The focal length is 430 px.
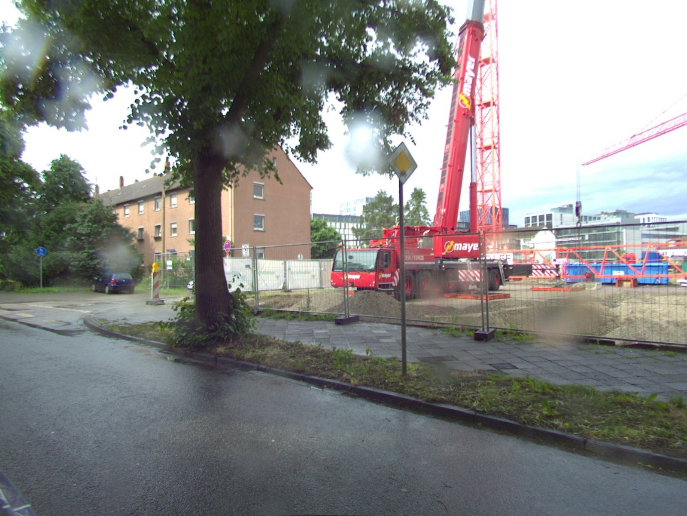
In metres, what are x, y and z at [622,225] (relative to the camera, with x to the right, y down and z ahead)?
(4.37, -0.50, 6.91)

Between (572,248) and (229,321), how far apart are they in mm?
32546

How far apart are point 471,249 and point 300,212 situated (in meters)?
19.3

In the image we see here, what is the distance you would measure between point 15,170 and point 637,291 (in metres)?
47.9

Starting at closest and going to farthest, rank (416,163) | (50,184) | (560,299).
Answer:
(416,163) → (560,299) → (50,184)

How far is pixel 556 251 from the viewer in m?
35.3

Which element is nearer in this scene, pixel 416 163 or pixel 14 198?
pixel 416 163

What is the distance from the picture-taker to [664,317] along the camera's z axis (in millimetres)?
18573

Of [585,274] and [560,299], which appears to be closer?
[560,299]

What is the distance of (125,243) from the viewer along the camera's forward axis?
35.0 metres

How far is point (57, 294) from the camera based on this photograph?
27782 mm

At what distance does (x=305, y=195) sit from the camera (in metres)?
41.9

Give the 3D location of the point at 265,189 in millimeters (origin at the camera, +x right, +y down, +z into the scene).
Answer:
(-6980, -5948, 37960)

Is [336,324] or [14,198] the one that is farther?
[14,198]

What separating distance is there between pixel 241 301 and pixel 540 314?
14.4m

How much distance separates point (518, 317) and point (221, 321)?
44.5ft

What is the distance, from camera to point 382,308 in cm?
1476

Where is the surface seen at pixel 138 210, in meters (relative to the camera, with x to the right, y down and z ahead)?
(-22.35, -4.99, 45.87)

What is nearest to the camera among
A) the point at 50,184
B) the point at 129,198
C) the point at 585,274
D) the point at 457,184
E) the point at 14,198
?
the point at 457,184

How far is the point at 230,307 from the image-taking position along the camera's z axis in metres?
8.29

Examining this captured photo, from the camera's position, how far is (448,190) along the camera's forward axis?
27.4 m

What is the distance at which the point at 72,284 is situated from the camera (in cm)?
3146

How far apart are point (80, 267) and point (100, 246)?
7.62 ft
